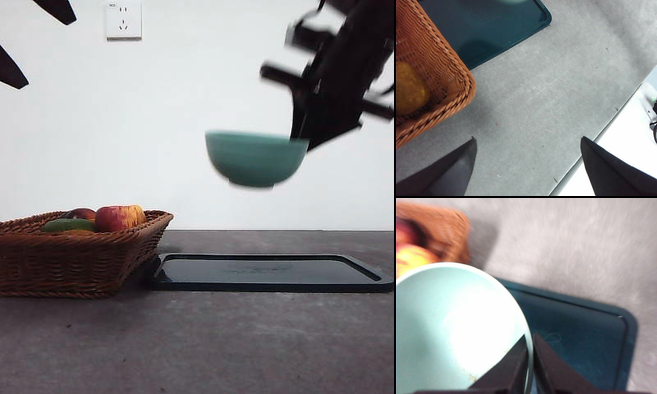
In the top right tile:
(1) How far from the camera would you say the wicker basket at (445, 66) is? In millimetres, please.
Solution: 269 mm
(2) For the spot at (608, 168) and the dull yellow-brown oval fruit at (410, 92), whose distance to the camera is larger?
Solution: the dull yellow-brown oval fruit at (410, 92)
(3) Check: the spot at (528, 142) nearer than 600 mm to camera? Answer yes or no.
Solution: yes
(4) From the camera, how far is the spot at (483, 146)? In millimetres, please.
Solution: 296 mm
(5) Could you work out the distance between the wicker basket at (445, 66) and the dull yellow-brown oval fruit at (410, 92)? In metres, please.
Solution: 0.060 m
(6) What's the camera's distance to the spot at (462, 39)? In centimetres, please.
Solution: 33.6 cm
